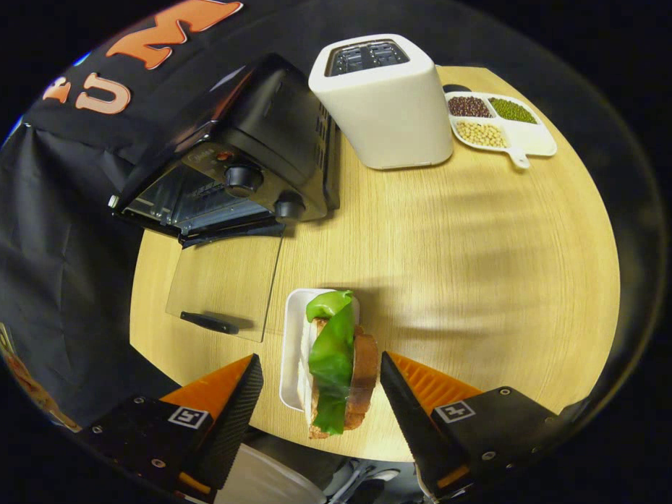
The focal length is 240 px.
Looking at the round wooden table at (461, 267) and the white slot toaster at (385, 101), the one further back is the round wooden table.
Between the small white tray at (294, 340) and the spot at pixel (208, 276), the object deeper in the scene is the spot at pixel (208, 276).
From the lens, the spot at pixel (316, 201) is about 0.26 meters away.
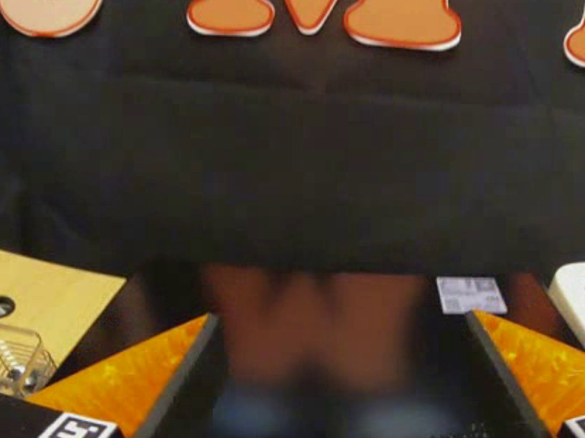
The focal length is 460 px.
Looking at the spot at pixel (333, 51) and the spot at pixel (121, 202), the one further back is the spot at pixel (121, 202).
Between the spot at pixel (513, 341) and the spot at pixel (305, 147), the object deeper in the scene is the spot at pixel (305, 147).
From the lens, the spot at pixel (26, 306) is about 0.53 meters away.
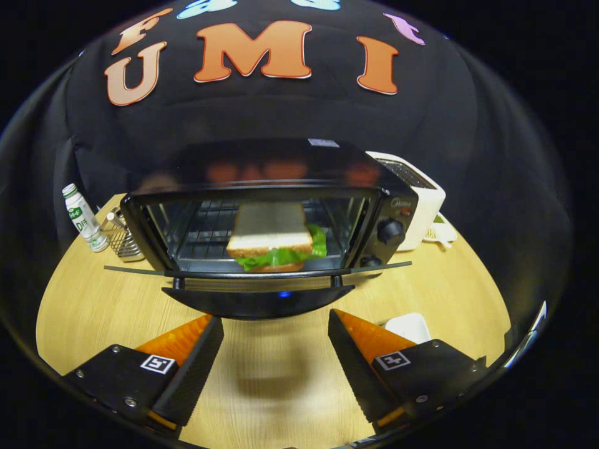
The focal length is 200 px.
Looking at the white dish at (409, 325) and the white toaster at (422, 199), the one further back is the white toaster.
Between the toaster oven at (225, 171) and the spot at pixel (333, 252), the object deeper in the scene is the spot at pixel (333, 252).
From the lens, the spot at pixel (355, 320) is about 0.12 meters away.
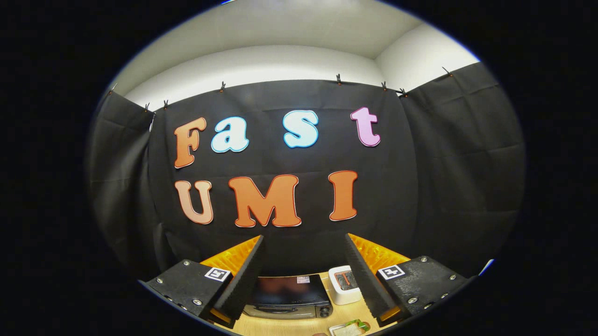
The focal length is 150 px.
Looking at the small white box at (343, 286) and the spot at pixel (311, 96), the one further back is the spot at pixel (311, 96).
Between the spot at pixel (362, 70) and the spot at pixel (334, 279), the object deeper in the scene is the spot at pixel (362, 70).
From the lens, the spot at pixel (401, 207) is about 0.77 meters away.
